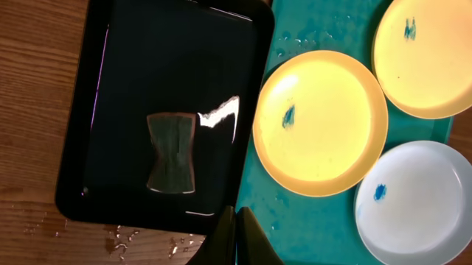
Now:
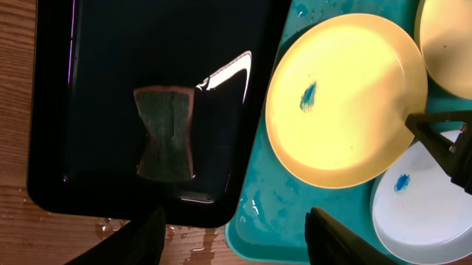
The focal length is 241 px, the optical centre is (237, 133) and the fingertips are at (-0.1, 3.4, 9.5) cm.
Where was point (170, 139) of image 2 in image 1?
[176, 155]
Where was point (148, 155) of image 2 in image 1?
[157, 170]
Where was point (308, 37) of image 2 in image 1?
[285, 68]
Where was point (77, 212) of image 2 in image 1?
[95, 220]
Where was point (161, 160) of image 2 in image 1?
[168, 173]
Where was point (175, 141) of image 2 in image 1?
[179, 157]
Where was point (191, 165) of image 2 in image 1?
[193, 179]
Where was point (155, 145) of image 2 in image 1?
[163, 161]
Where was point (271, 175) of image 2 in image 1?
[263, 189]
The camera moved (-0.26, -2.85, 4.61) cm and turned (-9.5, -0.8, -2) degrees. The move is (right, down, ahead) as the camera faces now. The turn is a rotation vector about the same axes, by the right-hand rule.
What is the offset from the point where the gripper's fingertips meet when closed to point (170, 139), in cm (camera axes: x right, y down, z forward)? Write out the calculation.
Match in image 1: (176, 155)
Lens distortion: small
Without the rotation = (176, 155) rotated by (9.5, 0.8, 2) degrees = (180, 113)
Disparity in y = 113 - 139 = -26 px
Pixels from centre = 113 - 133 = -20 px
Depth = (focal length * move down - pixels from centre * move ahead) / disparity = (241 * (-2.85) - (-20) * 4.61) / (-26) = (-686.85 - (-92.2)) / (-26) = -594.65 / (-26) = 22.9 cm
Right of the camera = (x - centre x) * depth / focal length = (170 - 237) * 22.9 / 241 = -6.4 cm
Down from the camera = (y - centre y) * depth / focal length = (139 - 133) * 22.9 / 241 = 0.6 cm
Offset = (right, down, depth) - fingertips = (-6.4, 0.6, 22.9) - (-0.1, 3.4, 9.5) = (-6.3, -2.8, 13.4) cm
Would the fingertips close on that exact spot? no
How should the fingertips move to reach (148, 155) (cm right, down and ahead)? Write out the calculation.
Match in image 1: (157, 170)
Lens distortion: small
Without the rotation = (157, 170) rotated by (9.5, 0.8, 2) degrees = (161, 127)
Disparity in y = 127 - 155 = -28 px
Pixels from centre = 127 - 133 = -6 px
Depth = (focal length * move down - pixels from centre * move ahead) / disparity = (241 * (-2.85) - (-6) * 4.61) / (-28) = (-686.85 - (-27.66)) / (-28) = -659.19 / (-28) = 23.5 cm
Right of the camera = (x - centre x) * depth / focal length = (148 - 237) * 23.5 / 241 = -8.7 cm
Down from the camera = (y - centre y) * depth / focal length = (155 - 133) * 23.5 / 241 = 2.1 cm
Offset = (right, down, depth) - fingertips = (-8.7, 2.1, 23.5) - (-0.1, 3.4, 9.5) = (-8.6, -1.3, 14.0) cm
Would the fingertips close on that exact spot? no
